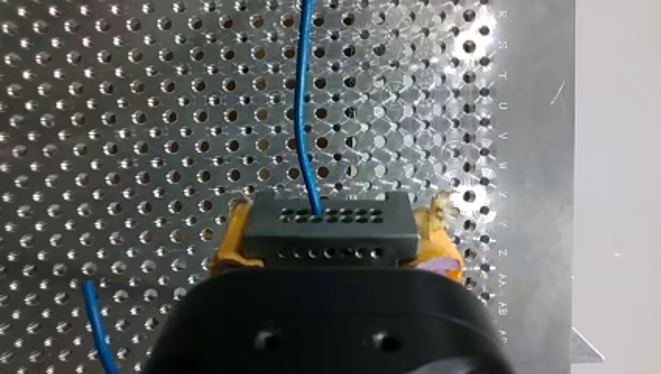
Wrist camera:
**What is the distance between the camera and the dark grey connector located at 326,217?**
11.9 cm or so.

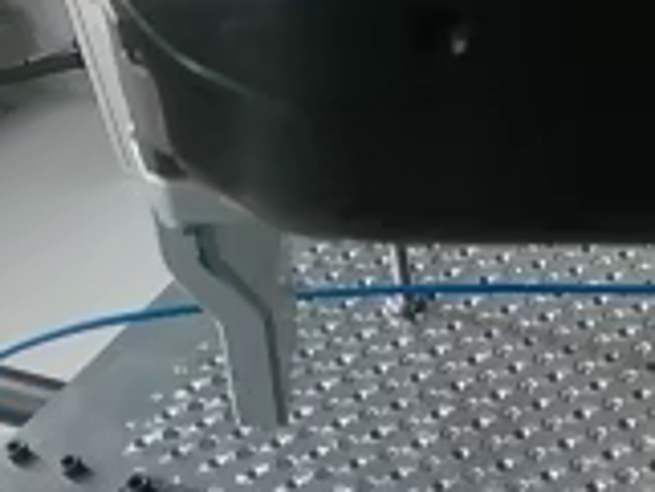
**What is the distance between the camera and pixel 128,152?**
222.8 cm or so.

